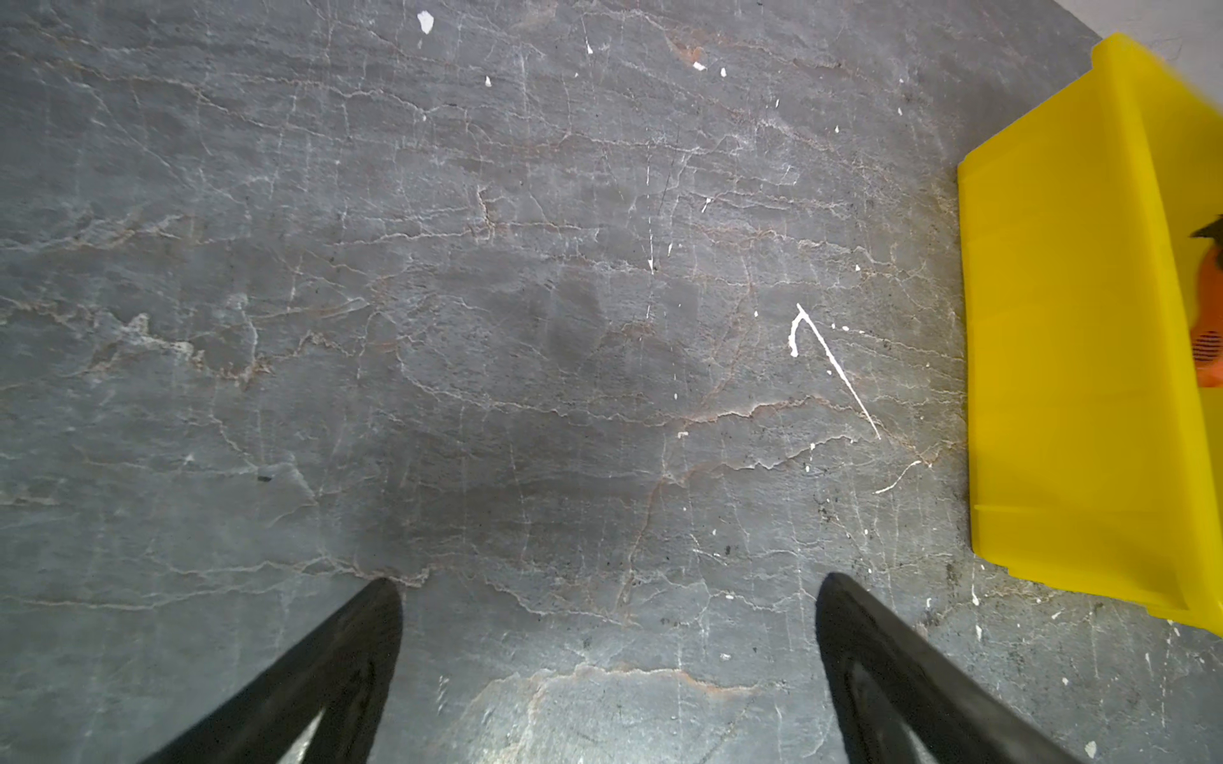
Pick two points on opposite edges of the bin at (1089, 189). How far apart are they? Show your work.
True size ~ 22.1 cm
Edge pixels: (1090, 70), (1090, 593)
Apparent size = 593 - 70 = 523 px
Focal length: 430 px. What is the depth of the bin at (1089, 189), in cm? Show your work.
Distance from the camera = focal length * true size / apparent size = 430 * 22.1 / 523 = 18.2 cm
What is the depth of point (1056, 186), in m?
0.205
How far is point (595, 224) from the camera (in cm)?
18.4
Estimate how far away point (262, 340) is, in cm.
13.9
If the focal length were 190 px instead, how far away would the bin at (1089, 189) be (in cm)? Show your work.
Distance from the camera = focal length * true size / apparent size = 190 * 22.1 / 523 = 8.0 cm
